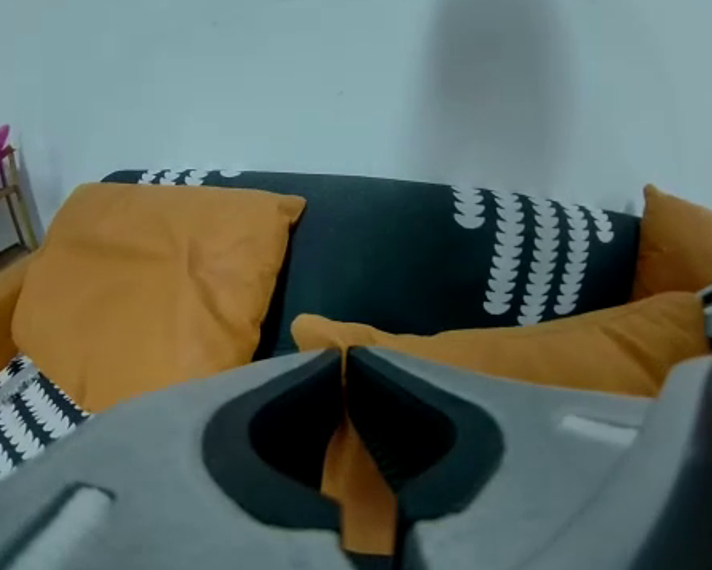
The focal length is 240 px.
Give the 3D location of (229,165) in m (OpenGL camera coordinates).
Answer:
(-0.237, 0.215, -0.375)

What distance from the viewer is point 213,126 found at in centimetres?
33.2

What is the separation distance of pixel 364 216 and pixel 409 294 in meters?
0.134

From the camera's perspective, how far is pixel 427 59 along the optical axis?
0.806 ft

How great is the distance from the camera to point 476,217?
32.0cm

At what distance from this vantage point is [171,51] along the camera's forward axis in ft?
0.794

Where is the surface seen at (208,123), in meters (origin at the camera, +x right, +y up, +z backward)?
(-0.272, 0.282, -0.329)

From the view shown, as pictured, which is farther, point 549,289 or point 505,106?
point 549,289

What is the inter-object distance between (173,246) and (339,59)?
349 millimetres

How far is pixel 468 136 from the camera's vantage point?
0.306m

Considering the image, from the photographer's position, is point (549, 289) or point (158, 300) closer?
point (158, 300)

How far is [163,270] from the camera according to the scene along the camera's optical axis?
23.1 cm

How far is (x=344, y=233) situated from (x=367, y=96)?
214 mm

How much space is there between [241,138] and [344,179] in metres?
0.205

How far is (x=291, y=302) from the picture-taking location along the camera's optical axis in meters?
0.383

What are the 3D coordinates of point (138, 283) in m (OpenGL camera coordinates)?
(-0.254, -0.010, -0.226)

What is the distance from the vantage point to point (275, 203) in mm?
292

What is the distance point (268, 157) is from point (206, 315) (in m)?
0.284

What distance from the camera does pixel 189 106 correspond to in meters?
0.309

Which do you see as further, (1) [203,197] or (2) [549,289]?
(2) [549,289]

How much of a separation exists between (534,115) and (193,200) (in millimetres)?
525
